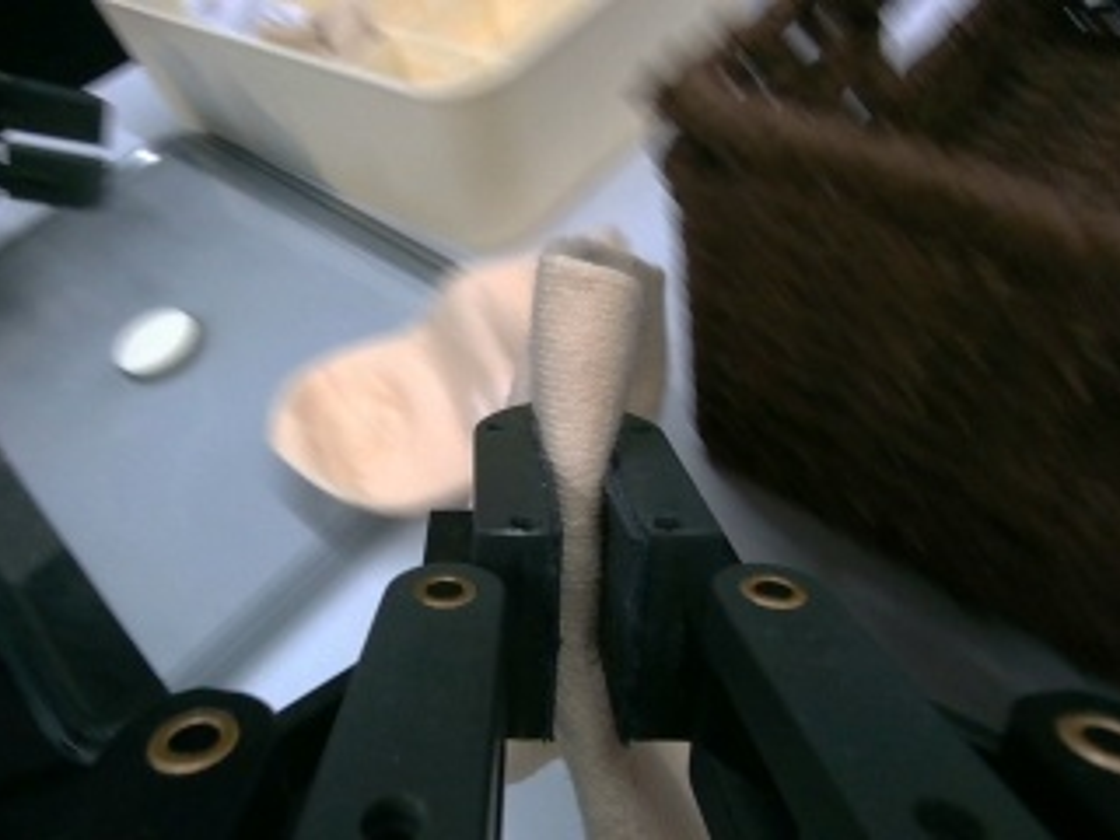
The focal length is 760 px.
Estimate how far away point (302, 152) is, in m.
0.35
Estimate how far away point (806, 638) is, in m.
0.06
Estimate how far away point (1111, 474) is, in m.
0.13
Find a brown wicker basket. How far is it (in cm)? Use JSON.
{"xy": [964, 218], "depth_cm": 11.4}
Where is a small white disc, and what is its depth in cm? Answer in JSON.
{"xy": [159, 337], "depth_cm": 31.3}
